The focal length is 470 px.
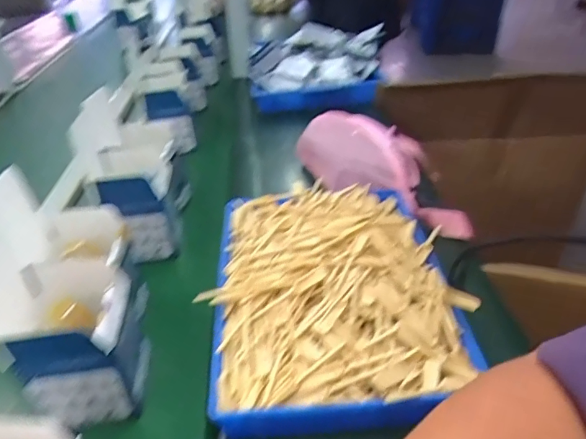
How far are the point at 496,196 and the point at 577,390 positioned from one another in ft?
3.70

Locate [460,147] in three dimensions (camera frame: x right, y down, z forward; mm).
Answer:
(397, -170, 1109)

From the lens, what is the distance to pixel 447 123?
102.2 centimetres

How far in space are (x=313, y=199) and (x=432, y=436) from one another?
375 mm

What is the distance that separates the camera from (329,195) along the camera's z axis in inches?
23.41

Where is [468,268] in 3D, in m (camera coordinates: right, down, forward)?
(0.203, 0.057, 0.543)

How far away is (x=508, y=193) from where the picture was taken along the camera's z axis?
50.34 inches

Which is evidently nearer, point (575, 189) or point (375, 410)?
point (375, 410)

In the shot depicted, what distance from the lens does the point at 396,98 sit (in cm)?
96.6

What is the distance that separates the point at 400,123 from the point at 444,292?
674 millimetres

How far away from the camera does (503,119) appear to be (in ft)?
3.33

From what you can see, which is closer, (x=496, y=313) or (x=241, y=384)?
(x=241, y=384)

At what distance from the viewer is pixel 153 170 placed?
23.94 inches

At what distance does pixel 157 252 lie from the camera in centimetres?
59.4

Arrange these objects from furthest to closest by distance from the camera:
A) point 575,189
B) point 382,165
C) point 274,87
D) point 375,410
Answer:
point 575,189 > point 274,87 > point 382,165 > point 375,410

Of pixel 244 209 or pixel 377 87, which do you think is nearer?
pixel 244 209

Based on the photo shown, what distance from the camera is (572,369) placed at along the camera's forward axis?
0.25 m

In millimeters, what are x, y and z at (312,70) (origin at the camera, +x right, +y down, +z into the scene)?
(41, -310, 974)

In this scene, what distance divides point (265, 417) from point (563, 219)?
138.9 cm

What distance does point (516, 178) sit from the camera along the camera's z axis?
1.23 metres

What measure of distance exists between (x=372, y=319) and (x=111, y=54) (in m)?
1.37

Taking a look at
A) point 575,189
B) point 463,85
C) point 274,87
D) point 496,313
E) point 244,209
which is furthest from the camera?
point 575,189

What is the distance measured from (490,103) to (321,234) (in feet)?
2.08
